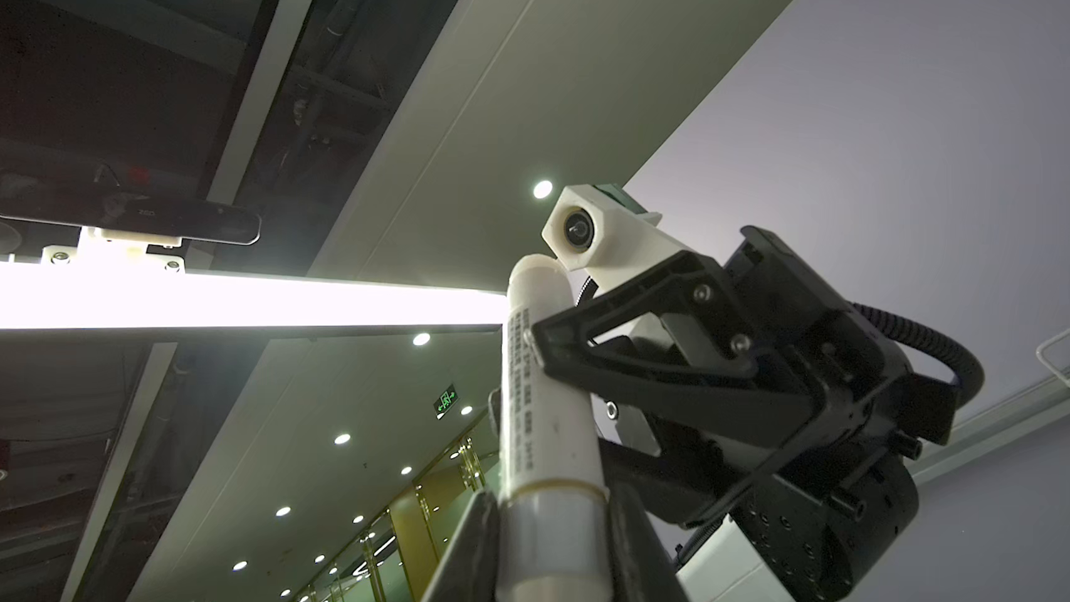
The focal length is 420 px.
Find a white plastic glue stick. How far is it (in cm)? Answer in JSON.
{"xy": [555, 575], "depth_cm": 6.8}
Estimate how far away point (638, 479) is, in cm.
14.1
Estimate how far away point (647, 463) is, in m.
0.146
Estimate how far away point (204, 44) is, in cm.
194.6
